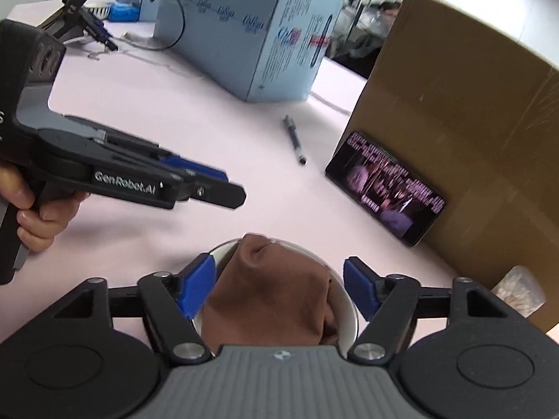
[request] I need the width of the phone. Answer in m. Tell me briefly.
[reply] The real width of the phone is roughly 0.077 m.
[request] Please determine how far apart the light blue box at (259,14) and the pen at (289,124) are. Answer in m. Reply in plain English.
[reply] Straight-line distance, the light blue box at (259,14) to the pen at (289,124): 0.201 m.
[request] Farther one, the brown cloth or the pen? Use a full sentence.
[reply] Seen from the camera, of the brown cloth and the pen the further one is the pen.
